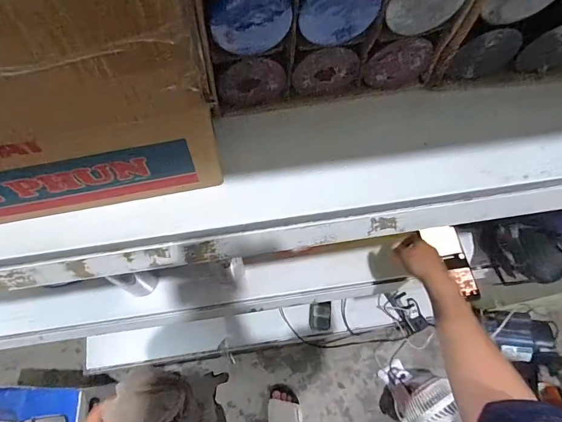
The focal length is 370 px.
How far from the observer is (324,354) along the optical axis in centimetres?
124.5

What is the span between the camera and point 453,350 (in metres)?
0.468

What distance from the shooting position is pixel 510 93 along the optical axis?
1.224 feet

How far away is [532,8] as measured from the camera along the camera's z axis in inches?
12.40

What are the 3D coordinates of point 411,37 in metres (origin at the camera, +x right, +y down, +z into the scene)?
(0.108, -0.144, 0.321)

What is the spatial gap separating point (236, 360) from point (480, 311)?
2.467 feet

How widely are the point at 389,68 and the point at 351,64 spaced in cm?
3.9

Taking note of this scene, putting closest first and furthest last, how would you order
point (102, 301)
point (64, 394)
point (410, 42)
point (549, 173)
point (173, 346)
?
point (410, 42) < point (549, 173) < point (102, 301) < point (64, 394) < point (173, 346)

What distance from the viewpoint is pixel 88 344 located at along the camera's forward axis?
1092 mm

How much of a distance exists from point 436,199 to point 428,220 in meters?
0.025

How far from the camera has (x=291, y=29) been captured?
0.290 metres

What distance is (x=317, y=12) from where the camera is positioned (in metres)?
0.280

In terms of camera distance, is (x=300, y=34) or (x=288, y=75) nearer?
(x=300, y=34)

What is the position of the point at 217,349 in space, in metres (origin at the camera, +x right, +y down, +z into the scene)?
(-0.196, 0.420, 1.117)

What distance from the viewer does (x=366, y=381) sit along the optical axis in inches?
48.34

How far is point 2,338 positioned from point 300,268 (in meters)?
0.564

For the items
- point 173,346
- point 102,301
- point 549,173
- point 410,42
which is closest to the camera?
point 410,42

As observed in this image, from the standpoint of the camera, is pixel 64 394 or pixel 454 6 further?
pixel 64 394

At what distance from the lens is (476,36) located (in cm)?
33.3

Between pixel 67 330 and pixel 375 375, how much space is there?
957mm

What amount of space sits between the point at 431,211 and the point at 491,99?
0.409ft

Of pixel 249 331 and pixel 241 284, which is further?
pixel 249 331

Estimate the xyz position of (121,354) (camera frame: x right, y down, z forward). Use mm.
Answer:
(-489, 440, 1104)
